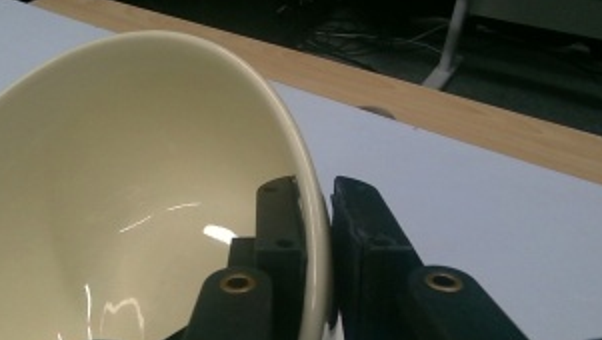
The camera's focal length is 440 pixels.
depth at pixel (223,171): 16.4 centimeters
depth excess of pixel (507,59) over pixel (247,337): 175.5 centimeters
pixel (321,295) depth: 7.6 centimeters
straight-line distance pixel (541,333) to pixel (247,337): 24.3 centimeters
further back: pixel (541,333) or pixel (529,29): pixel (529,29)
